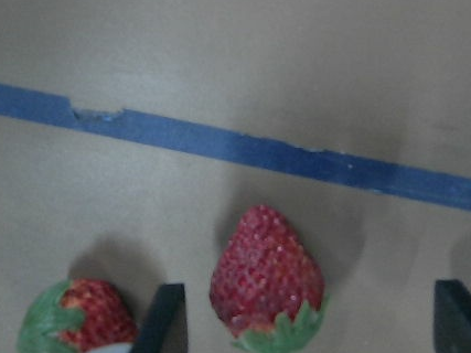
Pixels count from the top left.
Input: How wide does the hand have to open to take the strawberry at 266,292 in mm? Number only.
Output: 29
Input: The strawberry at 266,292 is how far from the camera in mm? Number only.
Output: 132
